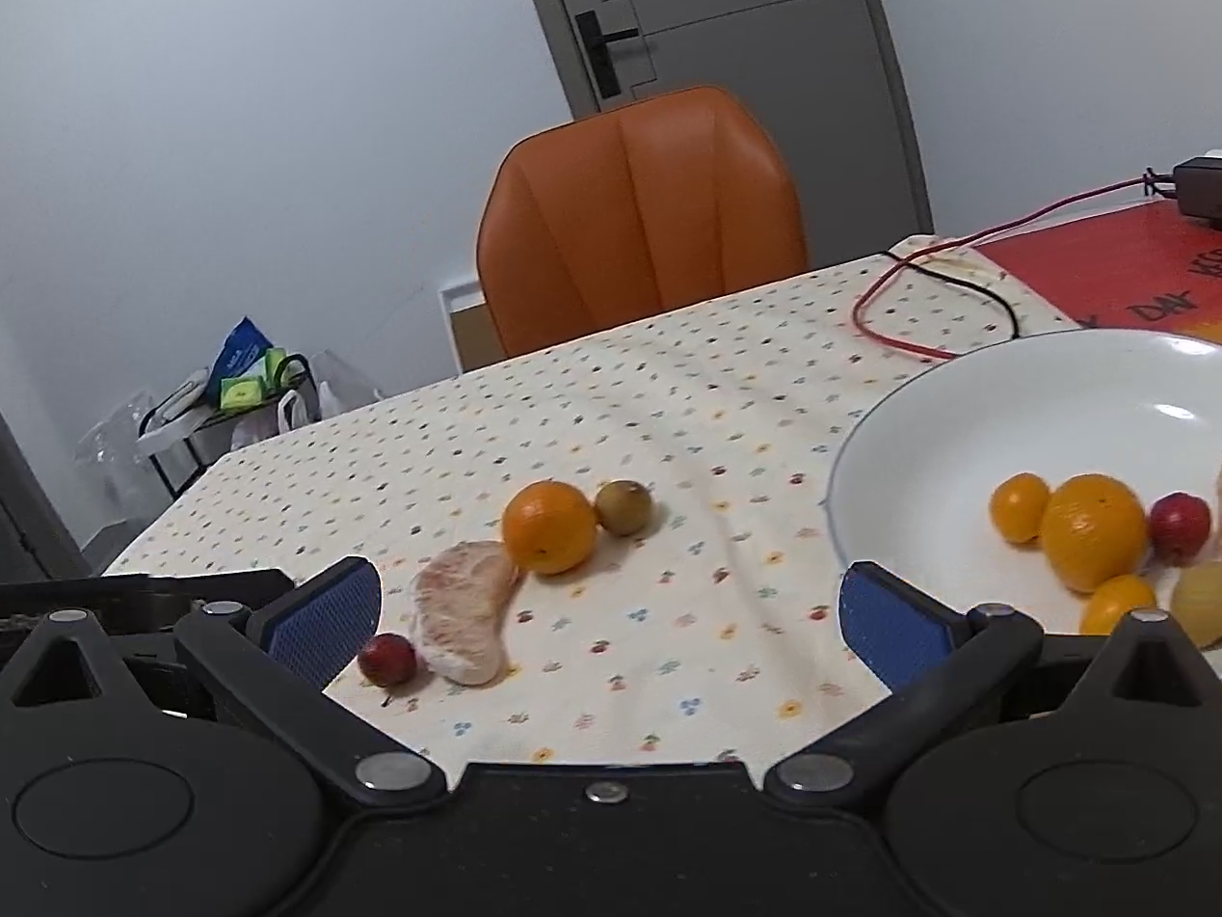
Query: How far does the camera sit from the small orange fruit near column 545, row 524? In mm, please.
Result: 312 mm or so.
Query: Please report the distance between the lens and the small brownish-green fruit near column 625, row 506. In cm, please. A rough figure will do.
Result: 33 cm from the camera.
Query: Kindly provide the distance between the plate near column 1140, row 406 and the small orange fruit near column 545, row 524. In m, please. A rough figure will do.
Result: The distance is about 0.27 m.
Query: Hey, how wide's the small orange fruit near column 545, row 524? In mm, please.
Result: Around 43 mm across.
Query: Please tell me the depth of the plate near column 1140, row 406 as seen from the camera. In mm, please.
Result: I'd estimate 252 mm.
